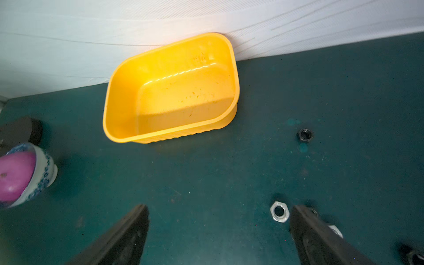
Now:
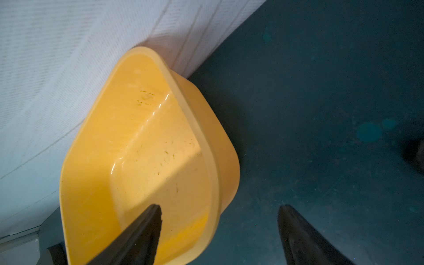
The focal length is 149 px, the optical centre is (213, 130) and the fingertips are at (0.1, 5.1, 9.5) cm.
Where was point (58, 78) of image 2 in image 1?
[176, 20]
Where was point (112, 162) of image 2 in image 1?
[149, 80]
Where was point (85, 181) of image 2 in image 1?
[129, 80]
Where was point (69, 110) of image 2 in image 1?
[159, 35]
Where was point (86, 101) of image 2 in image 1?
[171, 37]
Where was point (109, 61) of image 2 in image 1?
[201, 30]
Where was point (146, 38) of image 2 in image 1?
[224, 33]
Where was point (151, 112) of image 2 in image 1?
[195, 67]
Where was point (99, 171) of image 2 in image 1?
[137, 81]
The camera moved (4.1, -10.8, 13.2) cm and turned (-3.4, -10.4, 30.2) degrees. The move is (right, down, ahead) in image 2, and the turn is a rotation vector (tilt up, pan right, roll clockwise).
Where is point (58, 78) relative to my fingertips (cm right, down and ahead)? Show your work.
Same point in image 1: (176, 20)
Lens distortion: small
Without the rotation = (176, 20) rotated by (3.4, 10.4, -30.2) degrees = (151, 40)
Disparity in x = 151 - 58 = 93 px
Pixels from centre = 151 - 213 = -62 px
Depth = (focal length * move right - pixels from centre * move ahead) / disparity = (149 * 4.1 - (-62) * 13.2) / 93 = (610.9 - (-818.4)) / 93 = 1429.3 / 93 = 15.4 cm
Right of the camera: about -16.2 cm
Down from the camera: about -5.1 cm
Offset = (right, down, depth) - fingertips = (-16.2, -5.1, 15.4) - (0.1, 5.1, 9.5) = (-16.3, -10.2, 5.9) cm
Would the fingertips close on that exact spot? no
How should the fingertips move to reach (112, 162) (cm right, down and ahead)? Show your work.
Same point in image 1: (149, 80)
Lens distortion: small, but non-square pixels can throw off triangulation
Depth by eye: about 24.8 cm
Right of the camera: about -16.9 cm
Down from the camera: about 5.0 cm
Offset = (right, down, depth) - fingertips = (-16.9, 5.0, 24.8) - (0.1, 5.1, 9.5) = (-17.0, -0.1, 15.3) cm
Would the fingertips close on that exact spot? no
